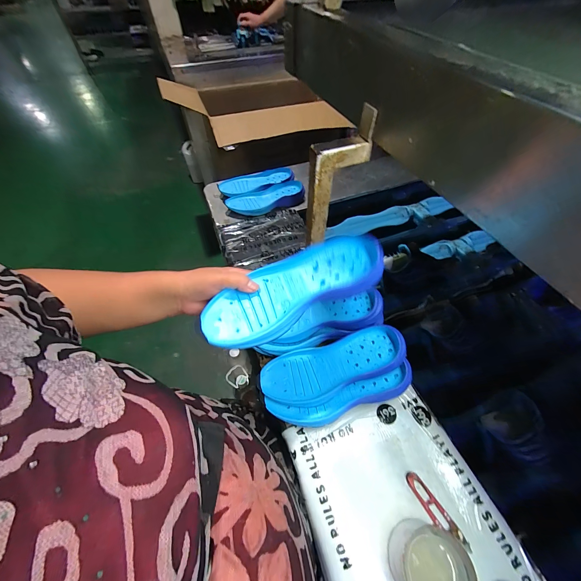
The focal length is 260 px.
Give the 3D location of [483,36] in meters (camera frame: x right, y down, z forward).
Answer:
(0.401, -0.527, 0.545)

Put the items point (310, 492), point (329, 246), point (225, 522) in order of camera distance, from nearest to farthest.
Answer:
point (225, 522), point (329, 246), point (310, 492)

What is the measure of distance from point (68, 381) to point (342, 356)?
1.150 ft

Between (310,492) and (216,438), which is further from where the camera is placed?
(310,492)

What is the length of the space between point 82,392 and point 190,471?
0.303ft

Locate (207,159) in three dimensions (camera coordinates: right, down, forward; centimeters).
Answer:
(-57.5, -90.6, 181.8)

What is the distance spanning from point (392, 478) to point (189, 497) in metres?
0.34

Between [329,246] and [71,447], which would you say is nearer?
[71,447]

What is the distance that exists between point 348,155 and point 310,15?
0.23 meters

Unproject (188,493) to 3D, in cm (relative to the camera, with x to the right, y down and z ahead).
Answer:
(-7.0, 14.1, 18.2)

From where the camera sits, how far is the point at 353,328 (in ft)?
1.49

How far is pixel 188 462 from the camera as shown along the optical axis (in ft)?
0.63

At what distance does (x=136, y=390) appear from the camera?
207mm

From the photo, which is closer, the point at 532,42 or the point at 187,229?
the point at 532,42

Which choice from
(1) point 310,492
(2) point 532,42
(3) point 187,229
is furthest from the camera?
(3) point 187,229

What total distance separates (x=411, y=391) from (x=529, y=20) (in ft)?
2.49

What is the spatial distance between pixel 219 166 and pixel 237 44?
0.64 meters

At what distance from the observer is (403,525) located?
0.36m

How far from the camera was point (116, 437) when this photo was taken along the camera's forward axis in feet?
0.56

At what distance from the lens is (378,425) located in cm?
43.9

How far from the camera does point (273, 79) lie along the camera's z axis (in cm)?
129.6

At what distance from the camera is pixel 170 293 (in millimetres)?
343

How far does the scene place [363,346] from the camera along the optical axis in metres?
0.43
